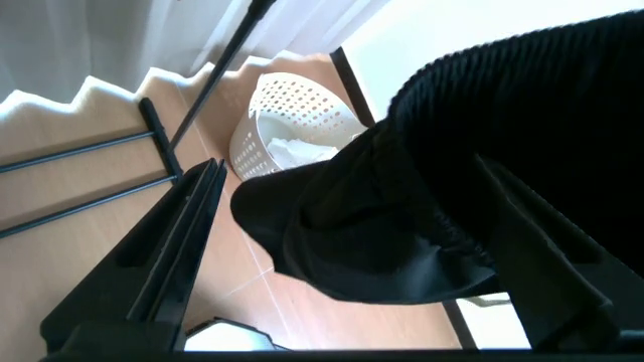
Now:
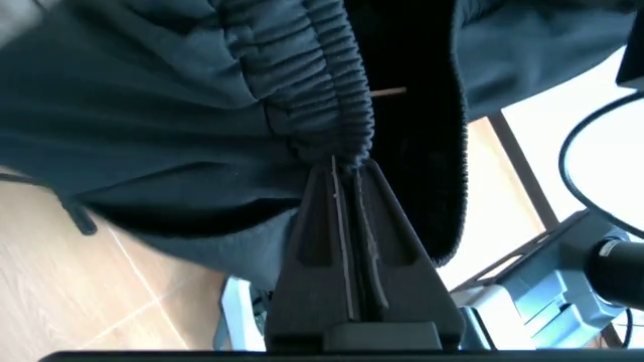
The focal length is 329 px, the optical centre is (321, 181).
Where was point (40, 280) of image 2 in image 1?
out of view
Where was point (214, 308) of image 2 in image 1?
out of view
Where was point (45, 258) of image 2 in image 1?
out of view
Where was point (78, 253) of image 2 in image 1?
out of view
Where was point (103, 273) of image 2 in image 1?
out of view
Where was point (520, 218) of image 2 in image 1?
[430, 318]
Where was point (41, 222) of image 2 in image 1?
out of view
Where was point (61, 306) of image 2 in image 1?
out of view
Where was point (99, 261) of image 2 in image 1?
out of view
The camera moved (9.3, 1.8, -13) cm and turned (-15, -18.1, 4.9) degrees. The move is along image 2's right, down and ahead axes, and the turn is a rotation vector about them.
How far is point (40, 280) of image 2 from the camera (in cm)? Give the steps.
Same point in image 1: out of view, so can't triangulate
Estimated depth ≈ 107.9 cm
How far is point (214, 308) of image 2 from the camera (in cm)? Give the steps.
Same point in image 1: out of view, so can't triangulate
Estimated depth ≈ 118.9 cm
